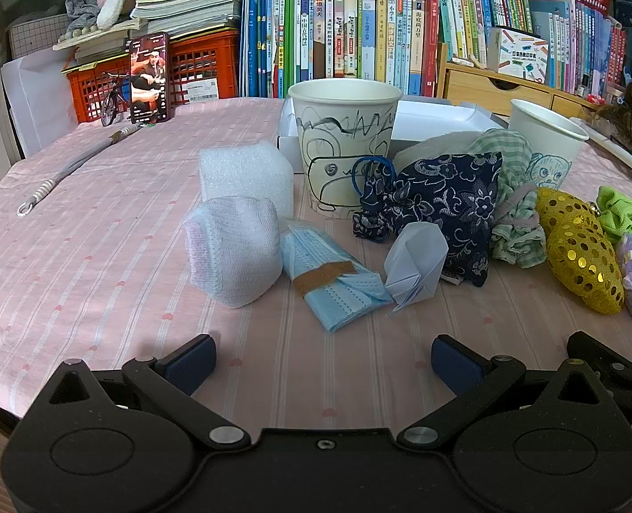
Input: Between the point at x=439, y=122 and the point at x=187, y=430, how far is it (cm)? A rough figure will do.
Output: 48 centimetres.
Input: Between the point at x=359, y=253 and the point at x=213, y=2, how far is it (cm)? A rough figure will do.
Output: 51 centimetres.
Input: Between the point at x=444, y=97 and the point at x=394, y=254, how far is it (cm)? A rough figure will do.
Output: 52 centimetres.
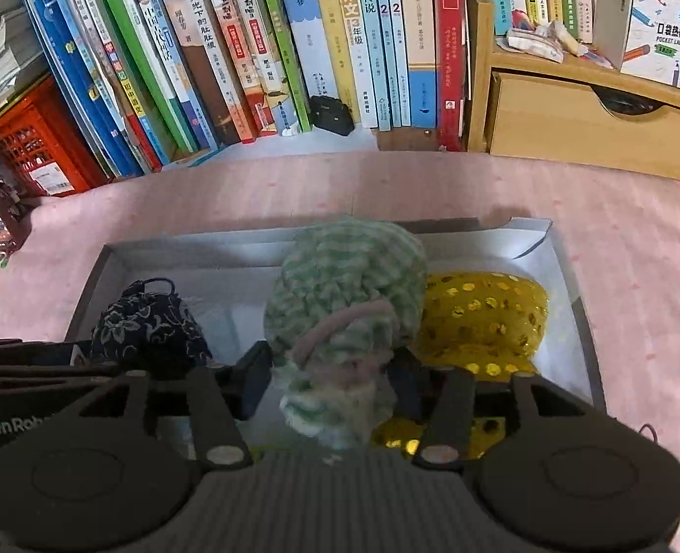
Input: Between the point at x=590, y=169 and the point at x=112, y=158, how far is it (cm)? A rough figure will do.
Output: 45 centimetres.
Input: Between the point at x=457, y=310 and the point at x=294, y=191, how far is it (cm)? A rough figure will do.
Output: 16 centimetres.
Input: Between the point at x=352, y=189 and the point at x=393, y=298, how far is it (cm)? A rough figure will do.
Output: 16 centimetres.
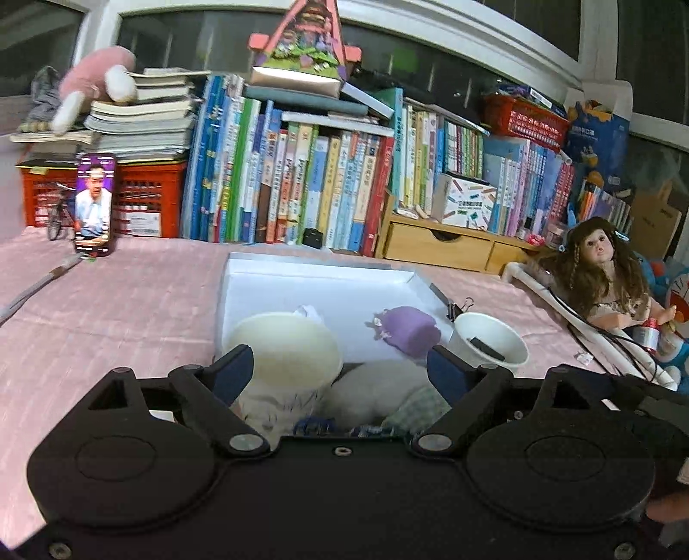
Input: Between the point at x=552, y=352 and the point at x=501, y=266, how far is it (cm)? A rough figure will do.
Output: 29 centimetres.
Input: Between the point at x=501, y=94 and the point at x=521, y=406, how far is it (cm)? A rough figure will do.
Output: 74 centimetres.
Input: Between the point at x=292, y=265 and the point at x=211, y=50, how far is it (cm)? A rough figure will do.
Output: 63 centimetres.
